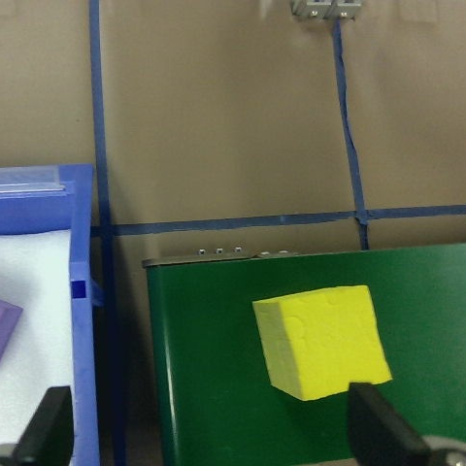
Question: Quick check: the yellow block seen at x=320, y=342 wider than 5 centimetres? (yes/no)
Answer: yes

